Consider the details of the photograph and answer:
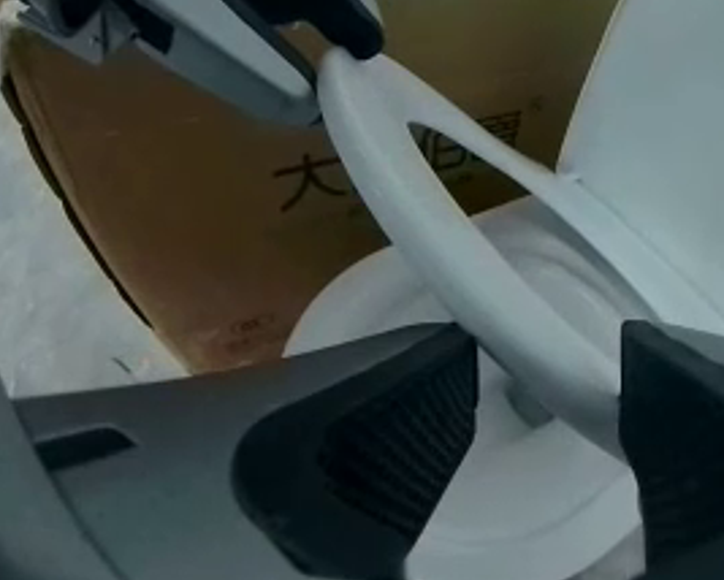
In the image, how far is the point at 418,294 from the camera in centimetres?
47.5

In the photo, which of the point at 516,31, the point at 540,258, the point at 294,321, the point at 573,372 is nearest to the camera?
the point at 573,372

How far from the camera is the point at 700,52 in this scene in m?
0.228

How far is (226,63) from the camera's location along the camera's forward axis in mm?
139

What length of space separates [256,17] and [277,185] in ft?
1.133

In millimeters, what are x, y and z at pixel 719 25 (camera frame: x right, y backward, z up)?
(286, -200, 205)

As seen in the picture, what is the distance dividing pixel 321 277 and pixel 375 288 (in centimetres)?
19.3

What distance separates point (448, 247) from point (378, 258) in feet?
1.163

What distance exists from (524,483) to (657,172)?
16.05 inches

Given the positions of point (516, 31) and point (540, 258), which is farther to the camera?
point (540, 258)

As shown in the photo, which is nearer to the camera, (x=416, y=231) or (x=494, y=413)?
(x=416, y=231)

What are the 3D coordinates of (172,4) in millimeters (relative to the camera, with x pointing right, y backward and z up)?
(-73, -124, 87)

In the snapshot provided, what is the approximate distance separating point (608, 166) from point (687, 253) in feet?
0.435

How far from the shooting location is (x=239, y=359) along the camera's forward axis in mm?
751

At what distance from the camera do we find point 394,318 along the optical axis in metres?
0.470

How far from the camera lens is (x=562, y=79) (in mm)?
460

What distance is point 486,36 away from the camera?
38.1 centimetres

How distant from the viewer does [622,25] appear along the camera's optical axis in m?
0.293

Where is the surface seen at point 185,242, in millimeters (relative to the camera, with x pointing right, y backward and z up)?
(-205, -513, 45)

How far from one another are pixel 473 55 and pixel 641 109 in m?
0.201

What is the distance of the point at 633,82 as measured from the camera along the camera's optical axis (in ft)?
1.016

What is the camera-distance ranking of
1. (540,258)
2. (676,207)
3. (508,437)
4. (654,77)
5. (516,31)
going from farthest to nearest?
(508,437)
(540,258)
(516,31)
(676,207)
(654,77)

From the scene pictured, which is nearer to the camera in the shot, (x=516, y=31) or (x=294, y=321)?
(x=516, y=31)
